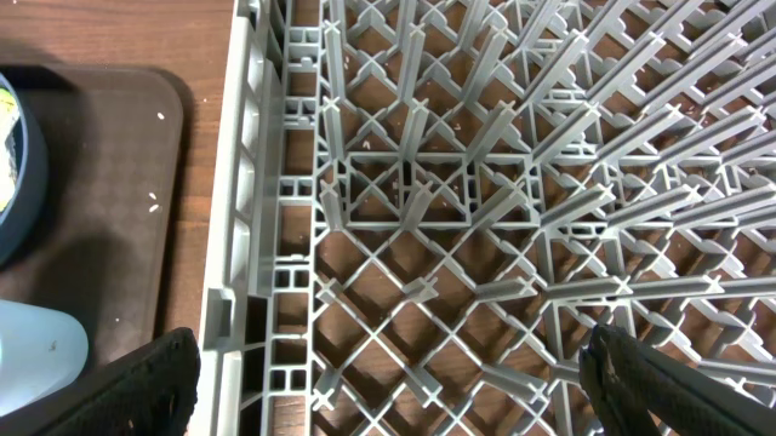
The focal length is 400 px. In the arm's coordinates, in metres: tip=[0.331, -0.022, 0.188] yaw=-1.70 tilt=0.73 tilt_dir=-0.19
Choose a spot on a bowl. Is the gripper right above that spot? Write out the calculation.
Bowl: pixel (20, 212)
Where the gripper would land: (369, 345)
Gap right in the picture ≈ -0.228 m
Gap up in the picture ≈ 0.080 m
Picture right, in the arm's axes = (cos(yaw), sin(yaw)) = (cos(-1.70), sin(-1.70)) = (-0.129, -0.992)
Picture up, in the arm's axes = (-sin(yaw), cos(yaw)) = (0.992, -0.129)
Move = gap right · picture right + gap up · picture up = -0.228 · (-0.129, -0.992) + 0.080 · (0.992, -0.129) = (0.109, 0.216) m
New position = tip + move = (0.331, -0.022) + (0.109, 0.216) = (0.440, 0.194) m
Length of the move = √(0.109² + 0.216²) = 0.242 m
Lined up (within 0.02 m)? 0.242 ≥ 0.02, so no
